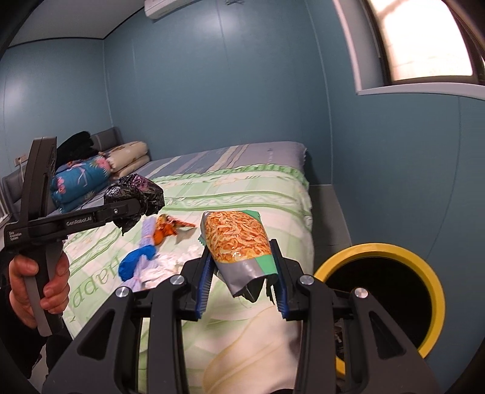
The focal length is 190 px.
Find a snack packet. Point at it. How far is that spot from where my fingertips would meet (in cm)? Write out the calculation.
Where the fingertips would meet: at (243, 248), depth ~ 12.9 cm
Snack packet: at (238, 242), depth ~ 9.7 cm
Ahead = object depth - fingertip depth = 9.7 - 12.9 = -3.2 cm
Right of the fingertips ~ -0.3 cm
Down from the fingertips ~ -1.2 cm
Straight-line distance = sqrt(ahead**2 + right**2 + down**2) = sqrt((-3.2)**2 + (-0.3)**2 + (-1.2)**2) = 3.4 cm
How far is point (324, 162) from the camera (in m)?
1.654
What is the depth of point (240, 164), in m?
1.174
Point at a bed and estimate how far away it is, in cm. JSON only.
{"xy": [242, 194], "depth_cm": 65.8}
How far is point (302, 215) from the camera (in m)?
0.566
